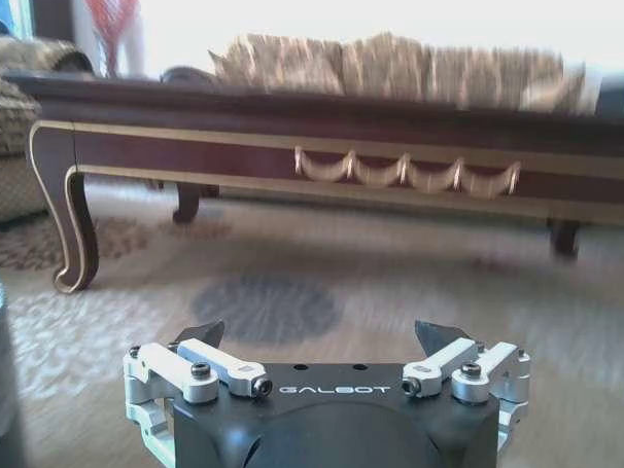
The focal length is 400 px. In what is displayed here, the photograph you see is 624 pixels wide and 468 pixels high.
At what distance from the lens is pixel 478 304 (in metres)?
1.102

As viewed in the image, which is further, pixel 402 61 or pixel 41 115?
pixel 402 61

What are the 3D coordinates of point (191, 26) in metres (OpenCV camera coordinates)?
(-0.826, -1.422, 2.718)

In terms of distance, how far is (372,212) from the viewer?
6.813 ft

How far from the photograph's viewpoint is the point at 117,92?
81.1 centimetres

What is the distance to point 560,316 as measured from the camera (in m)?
1.071

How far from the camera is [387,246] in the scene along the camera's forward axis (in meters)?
1.575

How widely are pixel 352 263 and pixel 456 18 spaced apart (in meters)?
2.075

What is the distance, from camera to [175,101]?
2.666 ft

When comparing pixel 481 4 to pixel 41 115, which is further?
pixel 481 4

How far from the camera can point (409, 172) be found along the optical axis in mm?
831

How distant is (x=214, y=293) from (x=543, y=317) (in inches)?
33.71

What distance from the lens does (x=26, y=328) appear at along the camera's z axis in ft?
2.644

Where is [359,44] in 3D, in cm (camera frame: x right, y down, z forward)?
(28.9, -114.9, 244.4)

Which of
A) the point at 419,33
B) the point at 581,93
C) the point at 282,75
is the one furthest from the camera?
the point at 419,33

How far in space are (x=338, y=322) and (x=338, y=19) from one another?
7.678ft

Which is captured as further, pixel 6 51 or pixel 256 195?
pixel 256 195

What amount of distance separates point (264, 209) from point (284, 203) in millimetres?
117

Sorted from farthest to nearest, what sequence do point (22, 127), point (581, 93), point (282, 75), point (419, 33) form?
1. point (419, 33)
2. point (282, 75)
3. point (581, 93)
4. point (22, 127)

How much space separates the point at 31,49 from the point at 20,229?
26.20 inches

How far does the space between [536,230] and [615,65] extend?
1391 mm

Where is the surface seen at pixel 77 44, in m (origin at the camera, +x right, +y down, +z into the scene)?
(-1.662, -1.347, 2.796)

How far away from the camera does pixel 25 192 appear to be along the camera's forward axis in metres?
1.400
